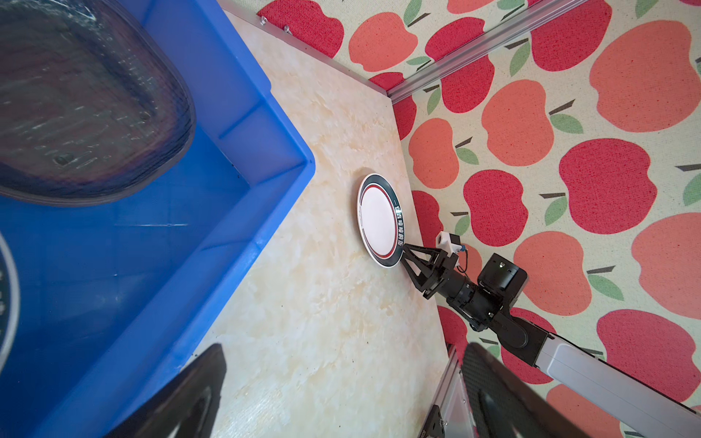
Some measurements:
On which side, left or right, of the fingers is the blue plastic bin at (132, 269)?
left

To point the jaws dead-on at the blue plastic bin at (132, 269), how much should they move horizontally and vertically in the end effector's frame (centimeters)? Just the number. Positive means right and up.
(-16.7, -3.7)

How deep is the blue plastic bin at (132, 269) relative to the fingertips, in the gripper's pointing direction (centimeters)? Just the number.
9.6

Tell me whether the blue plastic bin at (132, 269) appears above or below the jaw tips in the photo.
above

